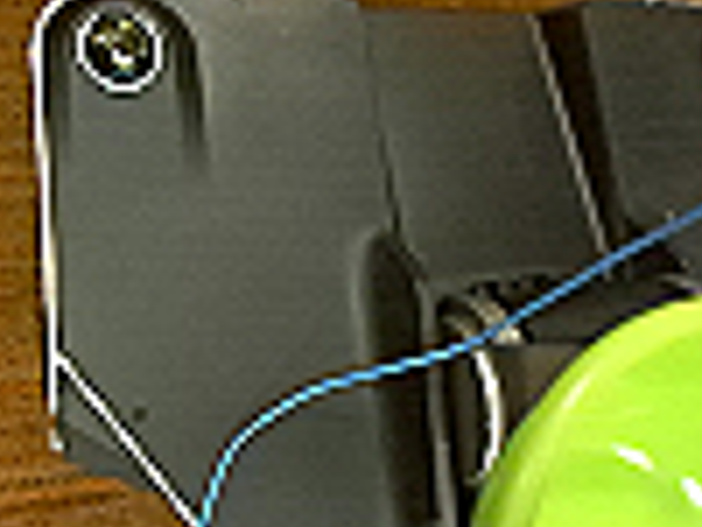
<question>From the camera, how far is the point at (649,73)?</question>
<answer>Maybe 0.548 m.</answer>
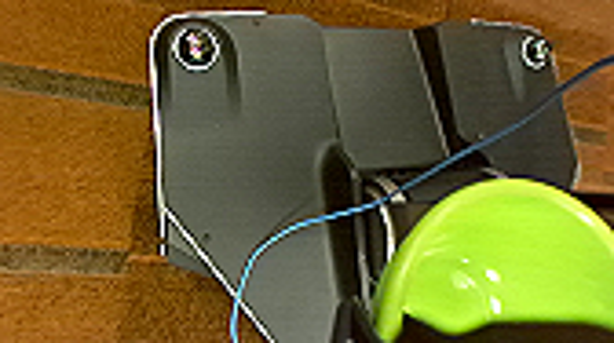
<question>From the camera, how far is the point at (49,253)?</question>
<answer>Maybe 0.613 m.</answer>
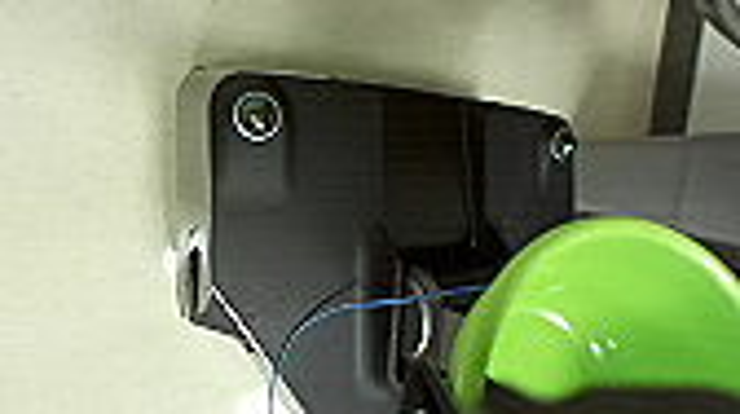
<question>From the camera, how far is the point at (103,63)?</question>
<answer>Maybe 0.643 m.</answer>
